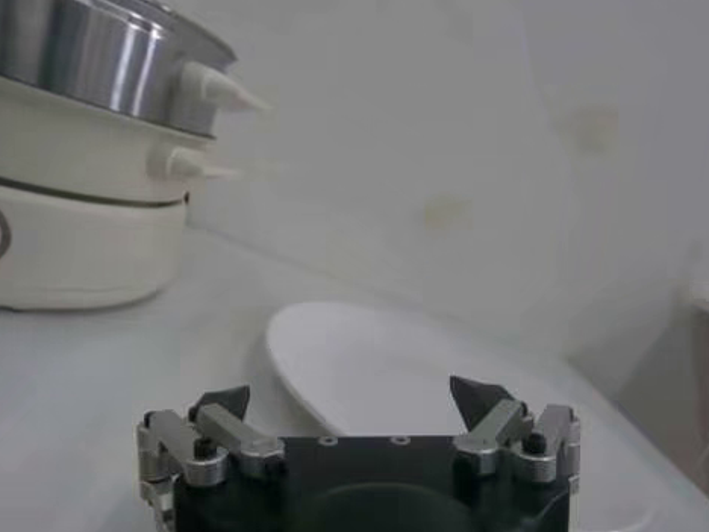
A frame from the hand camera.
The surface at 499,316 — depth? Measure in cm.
76.8 cm
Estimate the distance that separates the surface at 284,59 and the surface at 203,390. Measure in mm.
518 mm
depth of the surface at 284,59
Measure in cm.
69.3 cm
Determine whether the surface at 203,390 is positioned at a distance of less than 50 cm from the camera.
Yes
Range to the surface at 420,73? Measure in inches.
27.4 in
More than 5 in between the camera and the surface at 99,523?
Yes
